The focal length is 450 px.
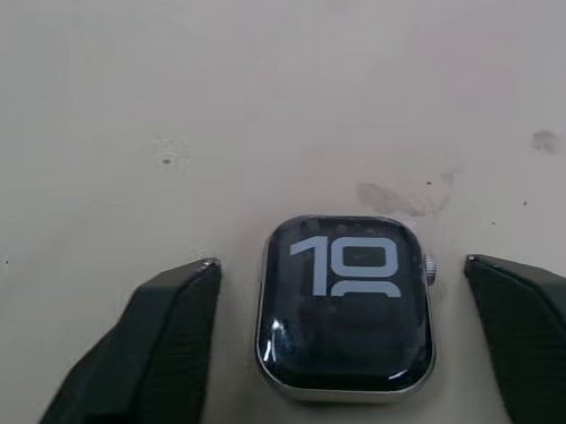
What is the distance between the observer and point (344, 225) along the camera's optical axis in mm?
101

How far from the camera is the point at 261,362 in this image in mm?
86

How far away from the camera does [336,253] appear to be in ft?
0.317

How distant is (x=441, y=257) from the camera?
10.9 cm

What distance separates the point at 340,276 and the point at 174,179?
5.7 cm

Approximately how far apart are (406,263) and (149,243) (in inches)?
2.43

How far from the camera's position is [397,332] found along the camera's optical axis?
0.086m

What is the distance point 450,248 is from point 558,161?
4.7 centimetres

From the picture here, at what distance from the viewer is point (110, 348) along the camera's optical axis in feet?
0.216

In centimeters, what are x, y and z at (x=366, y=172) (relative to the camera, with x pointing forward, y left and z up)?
(12.5, -2.4, 1.1)

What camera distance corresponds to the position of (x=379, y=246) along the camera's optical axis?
0.321ft

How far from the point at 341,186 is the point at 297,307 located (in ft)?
0.145

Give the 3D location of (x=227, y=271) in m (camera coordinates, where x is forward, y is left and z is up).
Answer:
(0.107, 0.013, -0.014)

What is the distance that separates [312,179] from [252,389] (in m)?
0.058

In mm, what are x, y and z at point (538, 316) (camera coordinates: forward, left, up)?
(71, -42, -17)

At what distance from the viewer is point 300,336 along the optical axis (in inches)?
3.39

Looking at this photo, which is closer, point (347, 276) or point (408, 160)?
point (347, 276)

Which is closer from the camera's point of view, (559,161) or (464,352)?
(464,352)

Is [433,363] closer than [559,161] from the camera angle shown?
Yes

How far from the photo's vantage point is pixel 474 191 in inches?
4.75

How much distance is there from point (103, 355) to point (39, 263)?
0.185 ft
